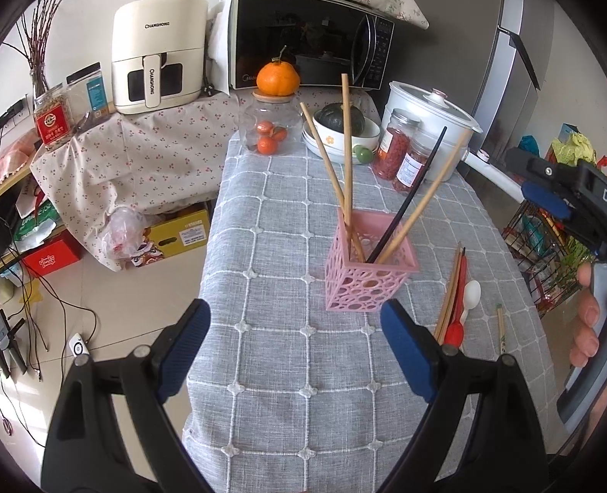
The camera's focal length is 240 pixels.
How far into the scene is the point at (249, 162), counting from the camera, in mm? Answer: 431mm
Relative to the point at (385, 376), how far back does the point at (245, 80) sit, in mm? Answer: 180mm
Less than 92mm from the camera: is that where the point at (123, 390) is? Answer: yes
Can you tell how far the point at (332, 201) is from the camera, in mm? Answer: 392mm
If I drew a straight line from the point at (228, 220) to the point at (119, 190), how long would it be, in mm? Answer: 359mm
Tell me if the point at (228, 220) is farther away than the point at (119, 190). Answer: no
